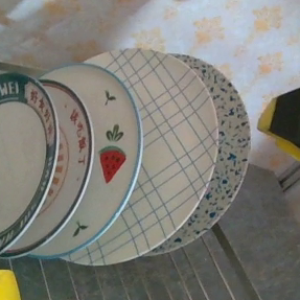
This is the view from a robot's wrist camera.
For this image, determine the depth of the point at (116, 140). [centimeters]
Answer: around 41.9 centimeters
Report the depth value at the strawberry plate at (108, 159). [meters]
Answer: around 0.418 meters
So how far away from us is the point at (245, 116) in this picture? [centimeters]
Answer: around 45.7 centimeters
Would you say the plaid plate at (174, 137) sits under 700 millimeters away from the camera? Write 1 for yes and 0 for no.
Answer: 1
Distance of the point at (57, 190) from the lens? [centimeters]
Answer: around 40.0 centimeters
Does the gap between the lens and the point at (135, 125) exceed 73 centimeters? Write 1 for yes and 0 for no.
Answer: 0
